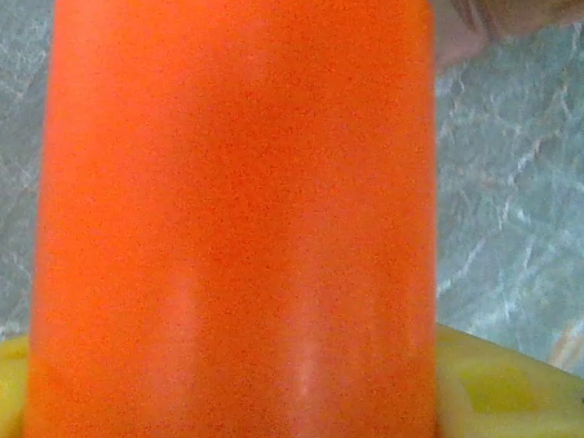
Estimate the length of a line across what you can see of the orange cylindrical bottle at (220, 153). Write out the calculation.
Physical size ≈ 4.8 cm
Edges: (44, 153), (433, 153)
Apparent size = 433 - 44 = 389 px
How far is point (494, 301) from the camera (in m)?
0.118
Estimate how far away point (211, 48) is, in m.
0.052
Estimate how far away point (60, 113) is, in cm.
6.0
